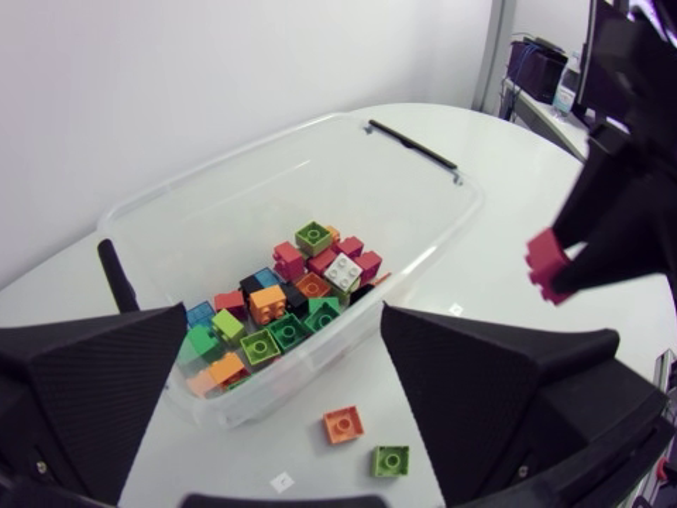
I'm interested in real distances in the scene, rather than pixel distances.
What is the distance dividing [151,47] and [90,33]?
98mm

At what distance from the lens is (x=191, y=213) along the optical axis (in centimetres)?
25.8

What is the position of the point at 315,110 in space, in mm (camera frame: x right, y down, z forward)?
(-44, -320, 666)

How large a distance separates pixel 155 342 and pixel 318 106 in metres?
0.686

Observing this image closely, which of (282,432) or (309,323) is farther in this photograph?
(309,323)

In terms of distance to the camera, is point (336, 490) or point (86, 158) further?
point (86, 158)

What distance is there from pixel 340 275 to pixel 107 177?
385 mm

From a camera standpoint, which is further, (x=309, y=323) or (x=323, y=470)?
(x=309, y=323)

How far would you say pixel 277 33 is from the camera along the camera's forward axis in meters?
0.466

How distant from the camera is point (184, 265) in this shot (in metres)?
0.280

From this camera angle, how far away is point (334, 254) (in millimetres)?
381

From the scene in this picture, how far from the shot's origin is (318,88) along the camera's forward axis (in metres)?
0.628

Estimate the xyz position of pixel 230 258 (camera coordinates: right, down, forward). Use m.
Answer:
(-0.114, 0.006, 0.325)

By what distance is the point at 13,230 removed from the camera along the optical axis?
0.291m

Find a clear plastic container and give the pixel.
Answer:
(226, 167)

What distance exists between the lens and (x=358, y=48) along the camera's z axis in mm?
642

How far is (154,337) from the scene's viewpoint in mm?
76

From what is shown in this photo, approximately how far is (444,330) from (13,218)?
543mm
